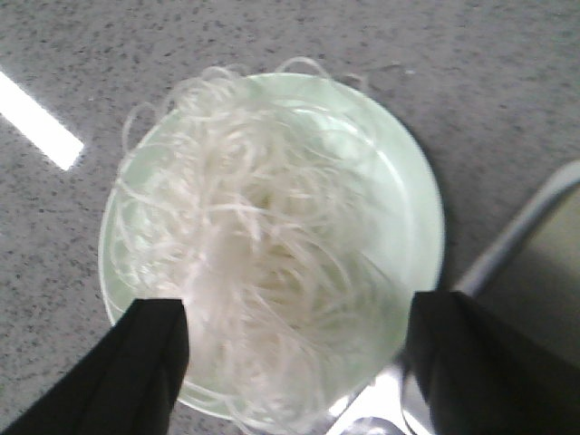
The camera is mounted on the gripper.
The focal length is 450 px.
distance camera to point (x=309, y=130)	244 mm
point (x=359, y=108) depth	228 mm
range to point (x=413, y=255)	220 mm
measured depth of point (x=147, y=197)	255 mm
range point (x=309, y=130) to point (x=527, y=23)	127 mm
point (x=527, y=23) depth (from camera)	236 mm
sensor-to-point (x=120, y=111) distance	280 mm
